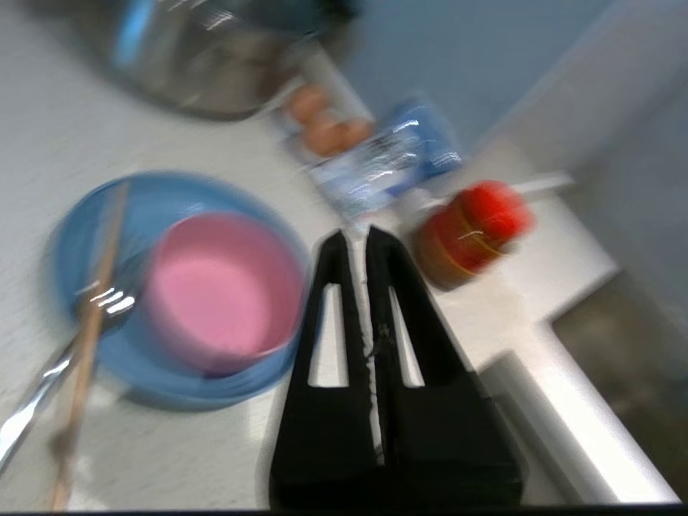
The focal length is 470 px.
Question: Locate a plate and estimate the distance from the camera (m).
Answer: (78, 236), 0.308 m

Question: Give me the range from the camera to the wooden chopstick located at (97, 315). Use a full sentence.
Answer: The depth of the wooden chopstick located at (97, 315) is 0.289 m.

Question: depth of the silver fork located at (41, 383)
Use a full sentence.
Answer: As far as I can tell, the silver fork located at (41, 383) is 0.269 m from the camera.

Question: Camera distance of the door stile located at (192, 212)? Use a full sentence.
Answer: I don't see the door stile anywhere in the frame.

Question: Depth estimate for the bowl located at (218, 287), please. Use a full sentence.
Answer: The z-distance from the camera to the bowl located at (218, 287) is 0.335 m.

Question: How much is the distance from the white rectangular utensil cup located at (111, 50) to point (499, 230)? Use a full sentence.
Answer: I don't see any white rectangular utensil cup in this image.

